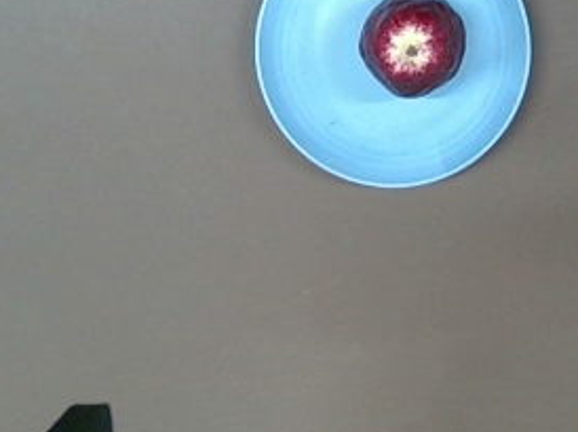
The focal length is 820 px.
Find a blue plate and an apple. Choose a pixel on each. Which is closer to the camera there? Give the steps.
Blue plate: at (323, 89), depth: about 61.5 cm
Apple: at (414, 41), depth: about 52.8 cm
Depths: 52.8 < 61.5
Closer: apple
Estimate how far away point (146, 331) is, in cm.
66.0
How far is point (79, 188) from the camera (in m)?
0.640
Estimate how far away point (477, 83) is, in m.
0.604
